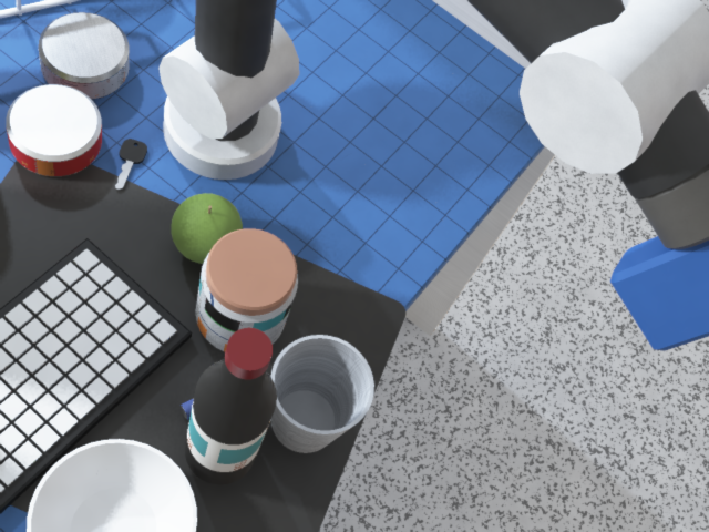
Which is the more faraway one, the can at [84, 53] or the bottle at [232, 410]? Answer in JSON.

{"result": "can"}

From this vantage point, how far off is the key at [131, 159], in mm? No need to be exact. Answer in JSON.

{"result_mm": 973}

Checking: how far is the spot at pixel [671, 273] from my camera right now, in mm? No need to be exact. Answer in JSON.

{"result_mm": 652}

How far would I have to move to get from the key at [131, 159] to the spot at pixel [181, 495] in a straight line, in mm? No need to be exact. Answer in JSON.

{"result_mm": 334}

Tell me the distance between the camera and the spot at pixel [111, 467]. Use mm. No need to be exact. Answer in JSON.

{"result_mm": 827}

